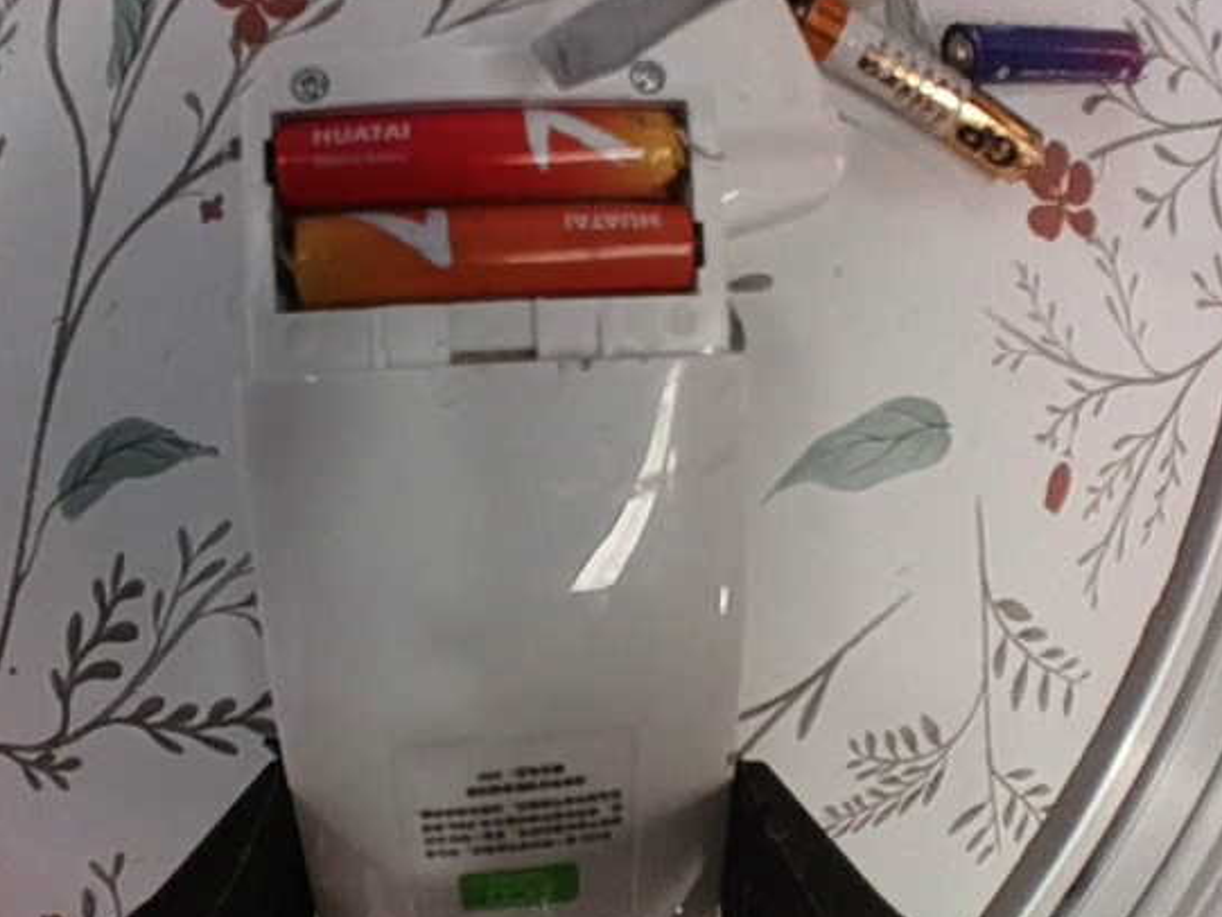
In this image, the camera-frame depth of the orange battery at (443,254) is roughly 3.1 inches.
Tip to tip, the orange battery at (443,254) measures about 1.7 inches.
